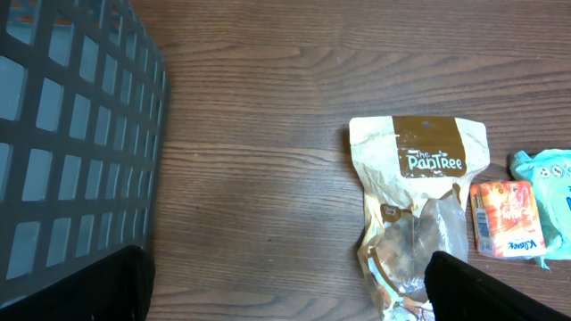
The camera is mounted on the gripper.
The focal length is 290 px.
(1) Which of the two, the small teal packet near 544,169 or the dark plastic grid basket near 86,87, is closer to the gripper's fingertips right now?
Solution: the dark plastic grid basket
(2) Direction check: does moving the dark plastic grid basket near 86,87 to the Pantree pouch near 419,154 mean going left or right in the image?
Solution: right
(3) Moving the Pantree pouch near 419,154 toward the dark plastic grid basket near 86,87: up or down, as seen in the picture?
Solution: up
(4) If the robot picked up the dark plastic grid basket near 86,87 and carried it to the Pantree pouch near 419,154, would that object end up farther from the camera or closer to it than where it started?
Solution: farther
